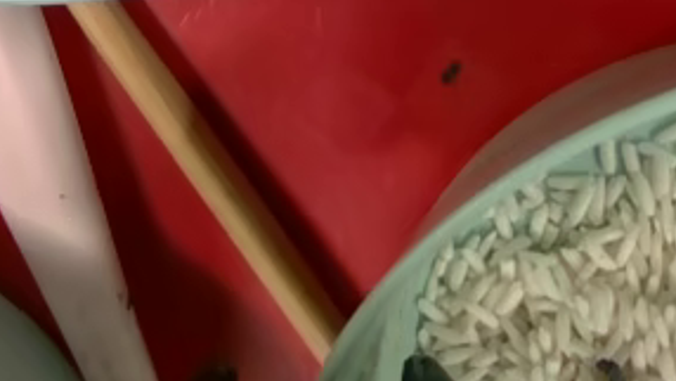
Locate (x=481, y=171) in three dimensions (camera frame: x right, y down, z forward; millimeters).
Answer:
(20, -3, 108)

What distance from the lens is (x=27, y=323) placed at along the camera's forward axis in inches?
5.59

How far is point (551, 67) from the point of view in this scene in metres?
0.11

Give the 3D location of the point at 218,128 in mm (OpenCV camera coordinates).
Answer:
(-19, -10, 124)

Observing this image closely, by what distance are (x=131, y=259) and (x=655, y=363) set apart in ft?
0.28

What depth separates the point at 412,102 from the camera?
4.61 inches

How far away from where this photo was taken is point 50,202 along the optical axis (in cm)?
12.8

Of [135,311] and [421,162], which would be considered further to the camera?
[135,311]

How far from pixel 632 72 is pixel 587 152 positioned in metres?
0.01

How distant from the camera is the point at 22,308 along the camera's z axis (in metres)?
0.15

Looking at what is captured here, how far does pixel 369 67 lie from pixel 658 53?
4.1 cm

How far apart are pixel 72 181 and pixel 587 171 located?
0.08 meters

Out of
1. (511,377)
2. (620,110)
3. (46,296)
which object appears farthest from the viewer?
(46,296)

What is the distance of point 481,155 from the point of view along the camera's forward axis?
0.12 metres

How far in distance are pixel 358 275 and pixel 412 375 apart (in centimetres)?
4.4

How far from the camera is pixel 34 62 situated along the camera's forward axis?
11.7 centimetres

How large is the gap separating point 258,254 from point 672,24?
71 millimetres

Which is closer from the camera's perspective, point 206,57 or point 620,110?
point 620,110

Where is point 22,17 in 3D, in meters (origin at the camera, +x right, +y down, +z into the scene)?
(-0.049, -0.026, 0.114)

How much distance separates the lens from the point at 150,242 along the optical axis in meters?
0.14

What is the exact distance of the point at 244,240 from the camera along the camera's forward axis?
126 millimetres

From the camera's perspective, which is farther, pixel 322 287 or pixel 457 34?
pixel 322 287

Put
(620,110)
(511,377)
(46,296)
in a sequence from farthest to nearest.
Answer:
(46,296), (511,377), (620,110)
